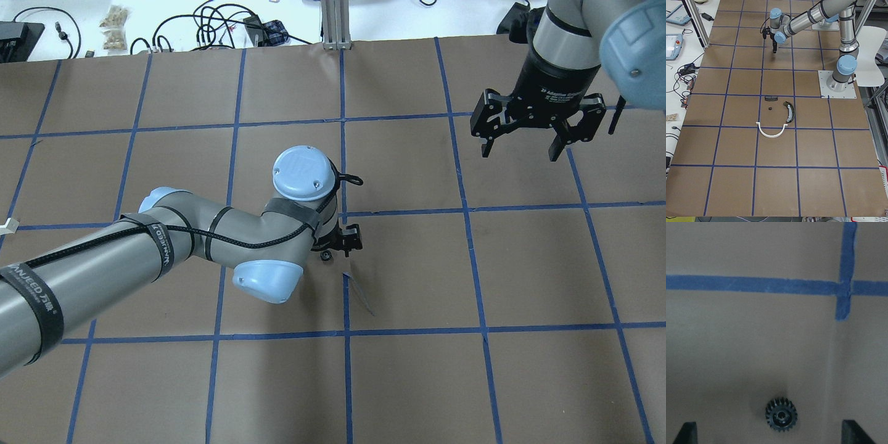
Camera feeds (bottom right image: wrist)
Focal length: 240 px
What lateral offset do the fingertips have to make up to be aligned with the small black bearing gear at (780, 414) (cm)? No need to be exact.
1 centimetre to the right
